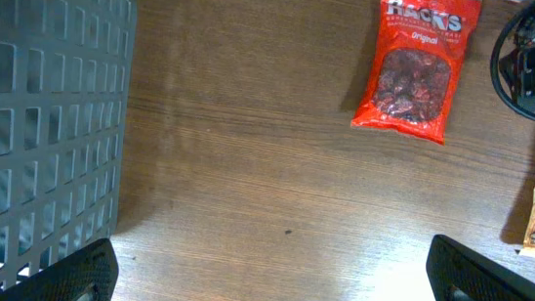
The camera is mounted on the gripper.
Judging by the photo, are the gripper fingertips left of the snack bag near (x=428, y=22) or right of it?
left
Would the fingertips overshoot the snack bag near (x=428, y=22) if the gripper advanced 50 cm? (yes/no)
yes
